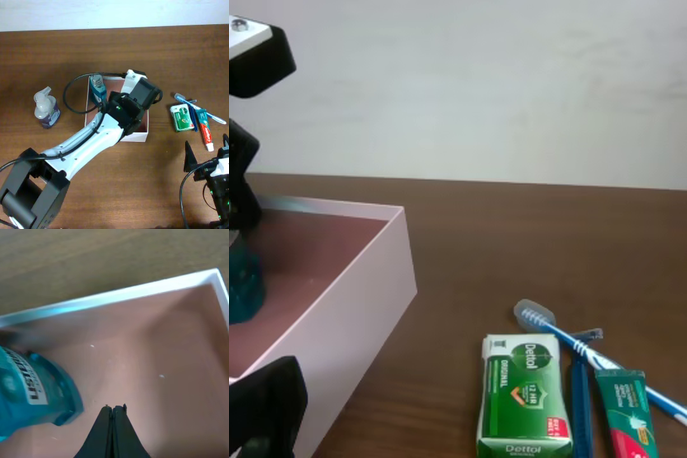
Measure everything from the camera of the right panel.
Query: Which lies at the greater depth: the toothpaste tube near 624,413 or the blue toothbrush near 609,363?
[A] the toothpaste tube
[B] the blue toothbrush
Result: [B] the blue toothbrush
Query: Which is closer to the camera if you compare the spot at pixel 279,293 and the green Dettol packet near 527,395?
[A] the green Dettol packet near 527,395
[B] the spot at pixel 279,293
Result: [A] the green Dettol packet near 527,395
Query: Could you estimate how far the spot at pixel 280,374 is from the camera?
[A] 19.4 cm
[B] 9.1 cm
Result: [B] 9.1 cm
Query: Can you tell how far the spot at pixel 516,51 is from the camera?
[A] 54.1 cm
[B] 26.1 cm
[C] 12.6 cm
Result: [A] 54.1 cm
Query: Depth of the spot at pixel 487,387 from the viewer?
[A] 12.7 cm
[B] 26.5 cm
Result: [B] 26.5 cm
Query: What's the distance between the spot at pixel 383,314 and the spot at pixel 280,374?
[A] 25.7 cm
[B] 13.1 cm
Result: [A] 25.7 cm
